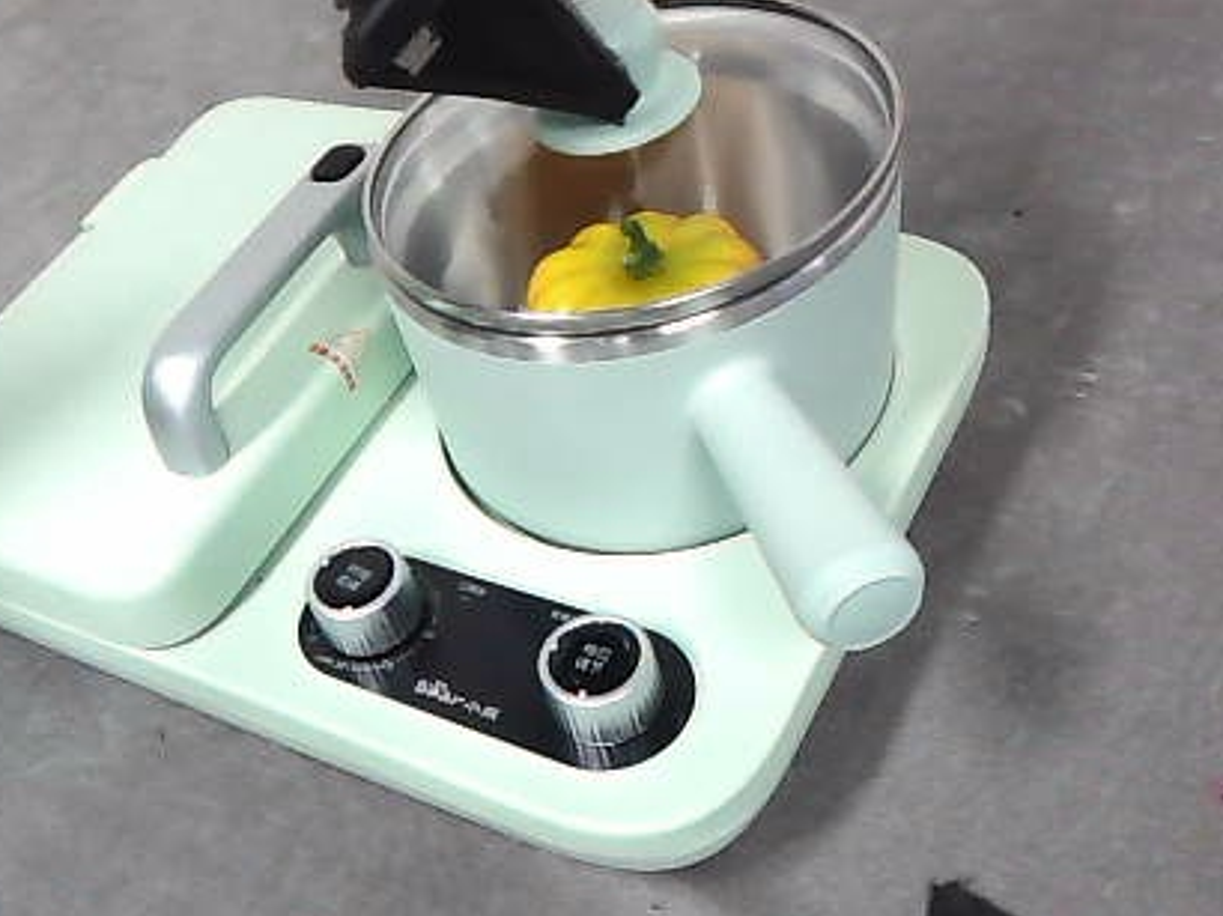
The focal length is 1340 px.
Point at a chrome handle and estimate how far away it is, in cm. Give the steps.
Position in the image: (323, 204)
Edges: (157, 448), (367, 151)
Apparent size = √((367 - 157)² + (448 - 151)²) = 364 px
Real size ≈ 12.8 cm
Depth = focal length × real size / apparent size = 1340 × 12.8 / 364 = 47.1 cm
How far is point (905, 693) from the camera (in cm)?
42.8
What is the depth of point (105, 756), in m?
0.497
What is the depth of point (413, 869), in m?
0.434
